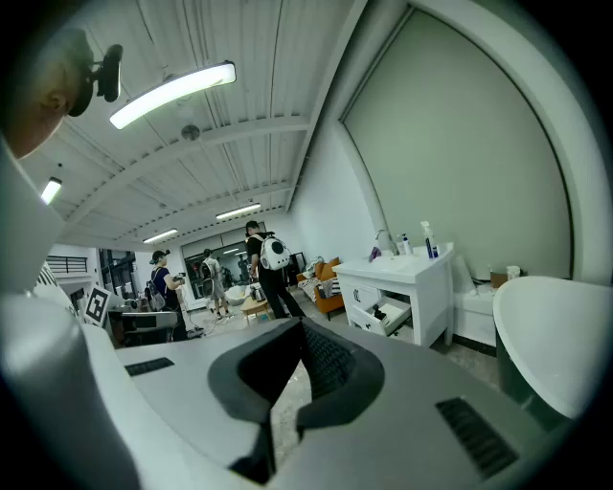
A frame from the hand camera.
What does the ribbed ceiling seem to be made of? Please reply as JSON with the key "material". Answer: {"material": "metal"}
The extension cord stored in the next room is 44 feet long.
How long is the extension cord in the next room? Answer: 44 feet
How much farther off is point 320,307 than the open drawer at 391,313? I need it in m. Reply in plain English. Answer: Just about 1.10 m.
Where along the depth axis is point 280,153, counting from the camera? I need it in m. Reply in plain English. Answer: That's 2.40 m.
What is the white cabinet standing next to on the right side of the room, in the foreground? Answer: The white cabinet is next to a large, smooth tub-like object that is white inside.
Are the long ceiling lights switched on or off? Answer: The long ceiling lights are switched on.
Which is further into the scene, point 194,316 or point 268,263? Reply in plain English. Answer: Point 194,316 is farther.
